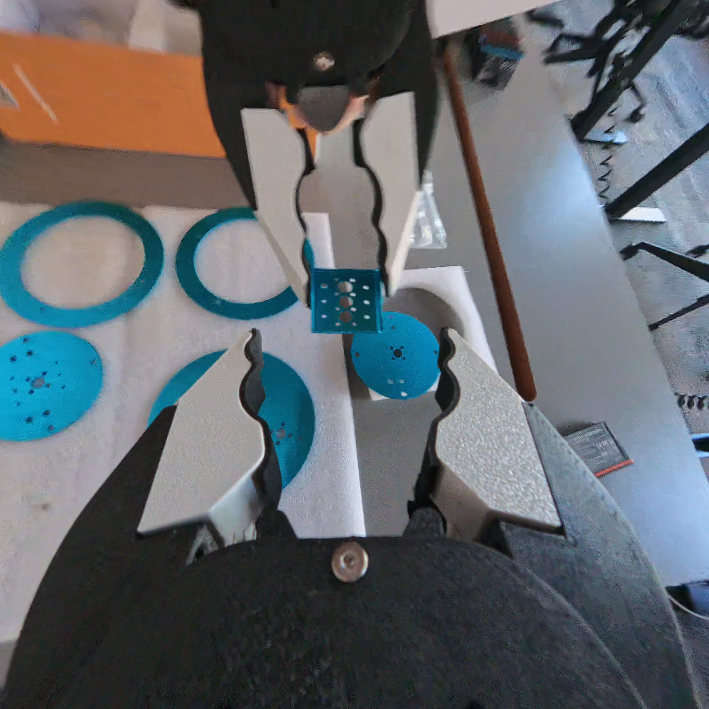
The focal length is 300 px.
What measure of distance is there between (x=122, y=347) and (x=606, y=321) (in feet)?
1.514

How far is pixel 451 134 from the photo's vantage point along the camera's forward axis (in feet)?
1.239

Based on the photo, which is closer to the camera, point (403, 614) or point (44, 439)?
point (403, 614)

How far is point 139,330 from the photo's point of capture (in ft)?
0.775

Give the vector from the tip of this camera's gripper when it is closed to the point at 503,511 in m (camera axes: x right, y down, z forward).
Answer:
(0.032, 0.045, -0.092)

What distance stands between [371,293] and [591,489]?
5.84 inches

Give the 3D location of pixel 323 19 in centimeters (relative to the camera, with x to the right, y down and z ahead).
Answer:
(-1.2, -12.6, 11.2)

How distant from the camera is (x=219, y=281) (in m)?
0.261

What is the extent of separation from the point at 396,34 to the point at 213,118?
8.2 cm

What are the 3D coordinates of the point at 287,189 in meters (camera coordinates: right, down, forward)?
(-0.033, -0.081, 0.146)

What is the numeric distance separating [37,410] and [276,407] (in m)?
0.161

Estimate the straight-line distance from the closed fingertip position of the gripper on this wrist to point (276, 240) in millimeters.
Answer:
63

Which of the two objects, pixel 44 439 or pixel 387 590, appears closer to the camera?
pixel 387 590

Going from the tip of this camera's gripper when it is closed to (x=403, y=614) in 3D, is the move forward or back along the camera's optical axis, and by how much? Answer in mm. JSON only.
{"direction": "back", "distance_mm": 109}

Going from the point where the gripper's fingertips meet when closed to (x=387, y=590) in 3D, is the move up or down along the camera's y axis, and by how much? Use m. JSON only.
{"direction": "down", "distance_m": 0.050}

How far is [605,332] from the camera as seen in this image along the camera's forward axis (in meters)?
0.317

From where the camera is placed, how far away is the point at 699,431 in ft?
3.629

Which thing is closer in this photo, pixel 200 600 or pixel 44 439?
pixel 200 600

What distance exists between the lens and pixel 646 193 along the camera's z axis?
4.094ft

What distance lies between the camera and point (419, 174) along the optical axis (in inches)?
5.86

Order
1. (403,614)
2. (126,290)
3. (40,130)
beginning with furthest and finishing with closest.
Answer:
(40,130) → (126,290) → (403,614)

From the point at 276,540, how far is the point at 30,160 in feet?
1.362

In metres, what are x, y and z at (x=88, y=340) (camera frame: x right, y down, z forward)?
(-0.204, -0.011, 0.228)

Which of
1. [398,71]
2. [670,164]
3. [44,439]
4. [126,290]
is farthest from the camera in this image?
[670,164]

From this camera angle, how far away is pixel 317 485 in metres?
0.222

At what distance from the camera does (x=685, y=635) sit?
0.893m

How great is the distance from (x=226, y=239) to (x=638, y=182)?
1.760m
